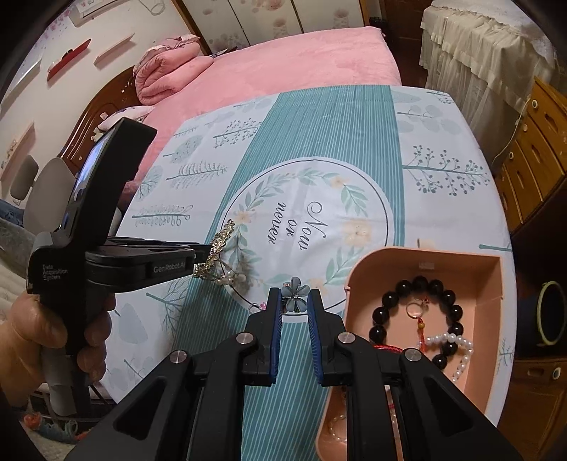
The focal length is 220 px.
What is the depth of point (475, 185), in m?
0.19
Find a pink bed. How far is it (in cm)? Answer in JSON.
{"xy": [283, 60], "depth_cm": 84.5}
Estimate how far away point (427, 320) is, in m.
0.15
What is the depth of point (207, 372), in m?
0.07
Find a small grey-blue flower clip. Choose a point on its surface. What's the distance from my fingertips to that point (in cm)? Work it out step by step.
Where the fingertips would meet: at (294, 304), depth ≈ 12.9 cm
Small grey-blue flower clip: at (293, 294), depth ≈ 13.4 cm
Forward = object depth - fingertip depth = 13.4 - 12.9 = 0.5 cm
Right of the fingertips ≈ 0.0 cm
Down from the fingertips ≈ -0.5 cm
Distance = √(forward² + right² + down²) = √(0.5² + 0.0² + (-0.5)²) = 0.7 cm
